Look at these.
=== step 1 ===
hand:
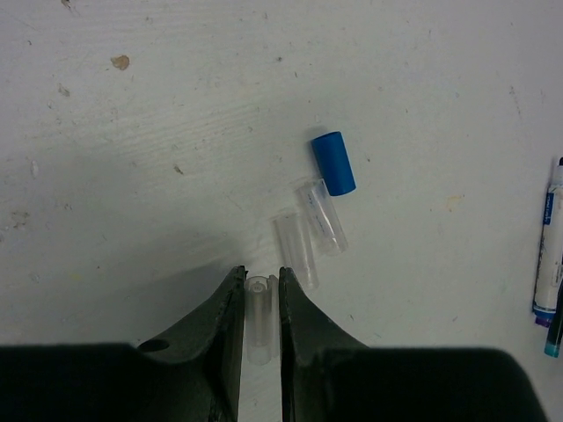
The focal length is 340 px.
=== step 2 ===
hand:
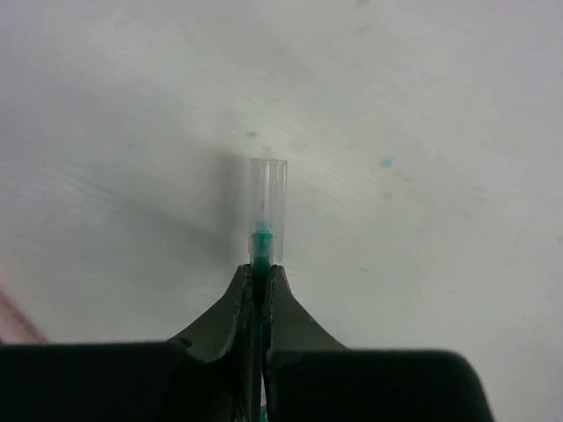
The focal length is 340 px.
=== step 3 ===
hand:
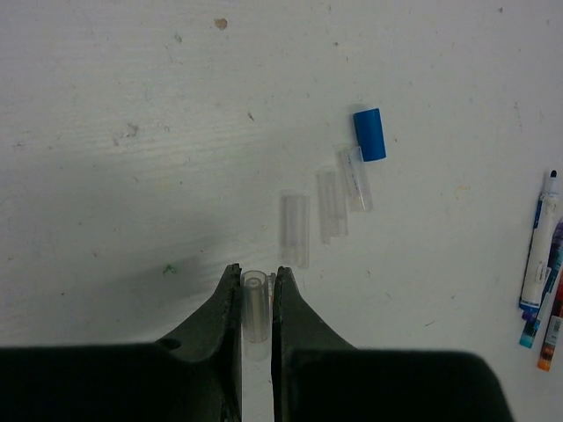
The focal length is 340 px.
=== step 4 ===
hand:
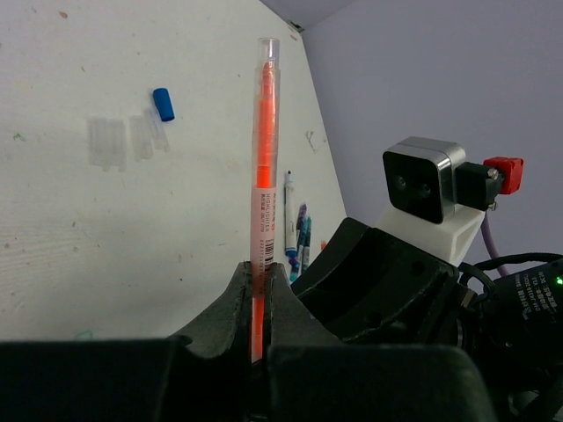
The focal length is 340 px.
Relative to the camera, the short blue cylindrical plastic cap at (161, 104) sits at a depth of 34.5 cm.
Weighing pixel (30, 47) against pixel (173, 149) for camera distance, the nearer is pixel (30, 47).
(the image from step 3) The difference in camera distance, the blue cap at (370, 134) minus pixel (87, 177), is 6.1 cm.
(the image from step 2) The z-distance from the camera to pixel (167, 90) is 15.5 cm.
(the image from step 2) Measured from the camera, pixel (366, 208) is 20.1 cm away.
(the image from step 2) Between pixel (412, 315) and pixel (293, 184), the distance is 12.6 cm.
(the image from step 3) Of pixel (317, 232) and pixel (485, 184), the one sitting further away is pixel (485, 184).
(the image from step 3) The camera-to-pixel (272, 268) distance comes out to 19.7 cm.
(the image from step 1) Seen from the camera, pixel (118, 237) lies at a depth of 14.0 cm.
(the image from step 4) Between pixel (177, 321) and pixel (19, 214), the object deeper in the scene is pixel (177, 321).
